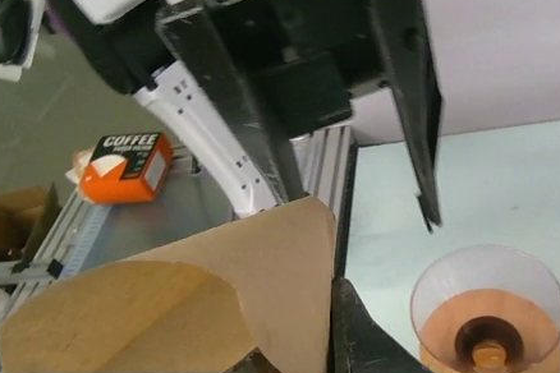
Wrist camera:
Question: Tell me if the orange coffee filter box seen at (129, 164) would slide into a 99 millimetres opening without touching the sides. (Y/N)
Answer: N

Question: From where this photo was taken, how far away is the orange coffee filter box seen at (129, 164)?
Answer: Its depth is about 92.8 centimetres.

